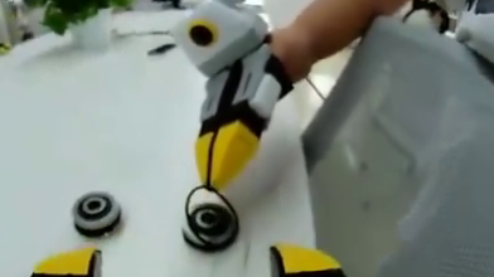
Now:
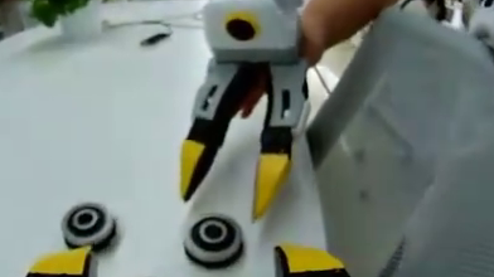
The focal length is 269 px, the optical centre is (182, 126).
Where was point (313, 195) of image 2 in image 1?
[304, 194]
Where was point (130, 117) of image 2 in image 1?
[137, 120]
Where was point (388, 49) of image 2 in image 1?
[377, 57]
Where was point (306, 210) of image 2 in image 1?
[298, 209]
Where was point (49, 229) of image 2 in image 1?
[59, 218]
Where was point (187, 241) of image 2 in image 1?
[185, 225]
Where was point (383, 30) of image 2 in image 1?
[372, 38]
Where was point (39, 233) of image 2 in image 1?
[51, 219]
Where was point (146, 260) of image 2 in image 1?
[148, 243]
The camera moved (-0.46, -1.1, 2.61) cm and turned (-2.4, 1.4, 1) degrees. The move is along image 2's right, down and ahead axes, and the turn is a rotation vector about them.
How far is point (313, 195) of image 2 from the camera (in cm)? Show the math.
In image 1: (304, 194)
Lens distortion: too large to triangulate
Depth by eye ≈ 22.4 cm
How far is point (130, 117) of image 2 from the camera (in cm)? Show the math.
In image 1: (137, 120)
Lens distortion: small
Corrected for the turn = (137, 120) rotated by (2.4, -1.4, -1) degrees = (130, 110)
Shift in y = 110 − 117 = -7 px, too small to triangulate
Depth by eye ≈ 35.0 cm
